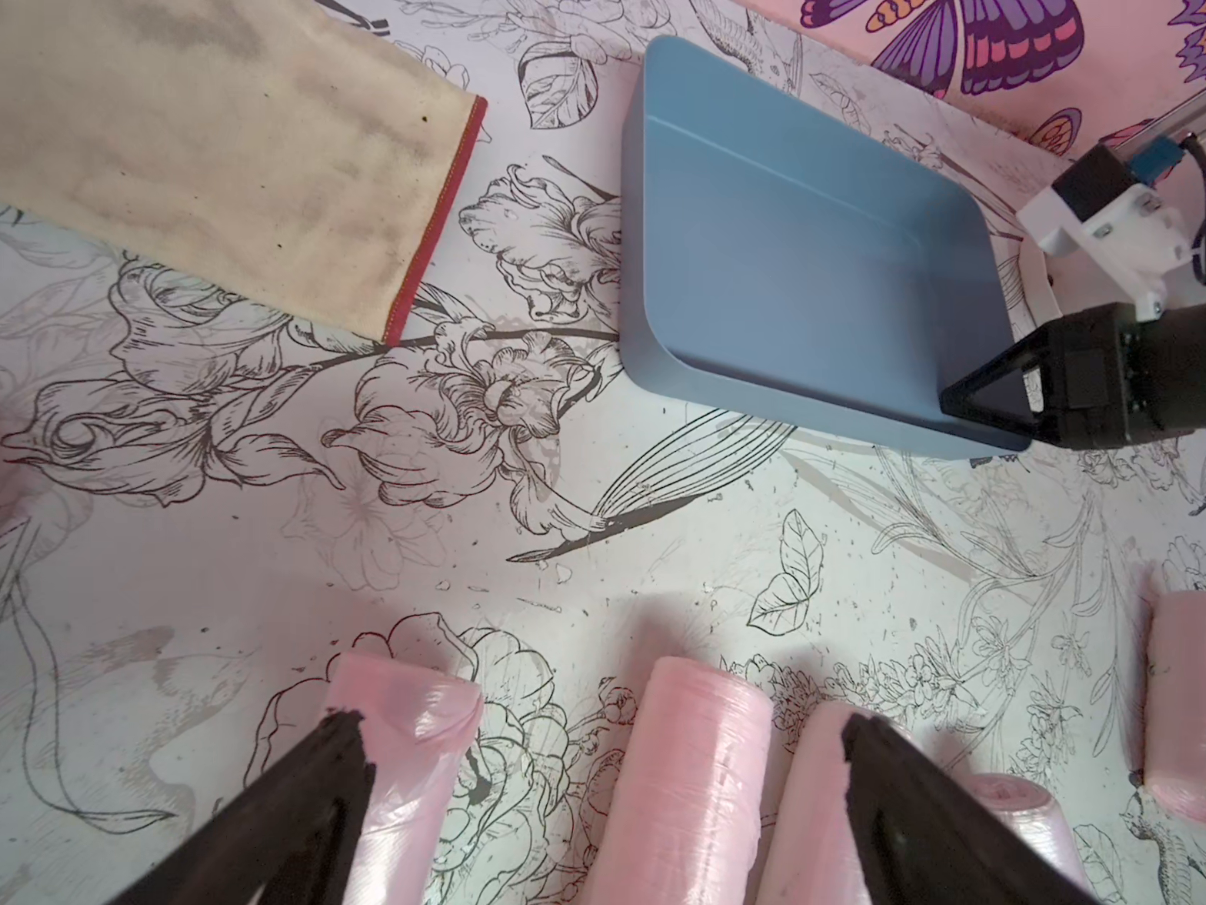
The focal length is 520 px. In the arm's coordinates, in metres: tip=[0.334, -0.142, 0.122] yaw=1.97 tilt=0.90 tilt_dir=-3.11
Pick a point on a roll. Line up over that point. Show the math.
Roll: pixel (677, 851)
Going straight down, the gripper lands at: (487, 701)
Error right in the image: about 0.053 m
Error up in the image: about -0.039 m
Image right, in the arm's axes = (cos(yaw), sin(yaw)) = (cos(1.97), sin(1.97)) = (-0.389, 0.921)
Image up, in the arm's axes = (-sin(yaw), cos(yaw)) = (-0.921, -0.389)
Move = error right * image right + error up * image up = 0.053 * (-0.389, 0.921) + (-0.039) * (-0.921, -0.389) = (0.015, 0.064) m
Target = tip + move = (0.334, -0.142) + (0.015, 0.064) = (0.349, -0.078) m
Length of the move = sqrt(0.015^2 + 0.064^2) = 0.066 m
Already lined up (within 0.02 m)? 0.066 >= 0.02, so no
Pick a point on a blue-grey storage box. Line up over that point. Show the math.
Blue-grey storage box: pixel (811, 299)
Going straight down, the gripper lands at: (487, 701)
Error right in the image: about 0.179 m
Error up in the image: about 0.206 m
Image right, in the arm's axes = (cos(yaw), sin(yaw)) = (cos(1.97), sin(1.97)) = (-0.389, 0.921)
Image up, in the arm's axes = (-sin(yaw), cos(yaw)) = (-0.921, -0.389)
Move = error right * image right + error up * image up = 0.179 * (-0.389, 0.921) + 0.206 * (-0.921, -0.389) = (-0.259, 0.085) m
Target = tip + move = (0.334, -0.142) + (-0.259, 0.085) = (0.075, -0.057) m
Length of the move = sqrt((-0.259)^2 + 0.085^2) = 0.273 m
Already lined up (within 0.02 m)? 0.273 >= 0.02, so no
